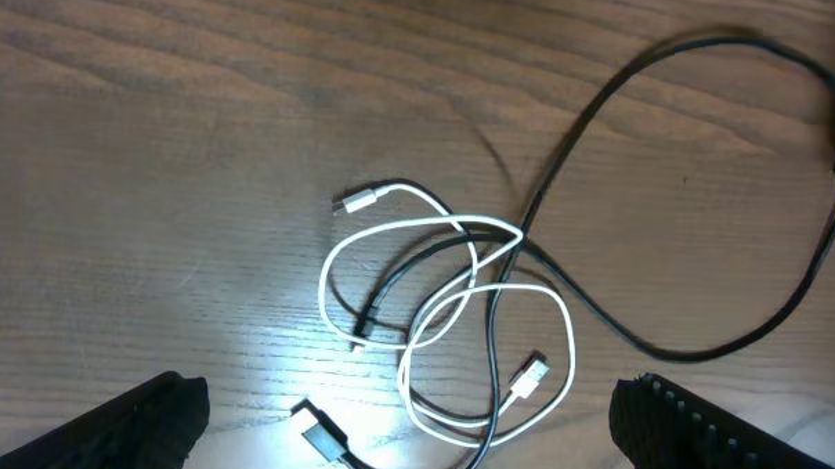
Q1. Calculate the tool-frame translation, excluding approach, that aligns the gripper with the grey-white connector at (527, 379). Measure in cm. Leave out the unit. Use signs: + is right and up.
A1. (7.3, -13.0)

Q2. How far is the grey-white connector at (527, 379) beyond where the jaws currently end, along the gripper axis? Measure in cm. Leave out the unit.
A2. 14.5

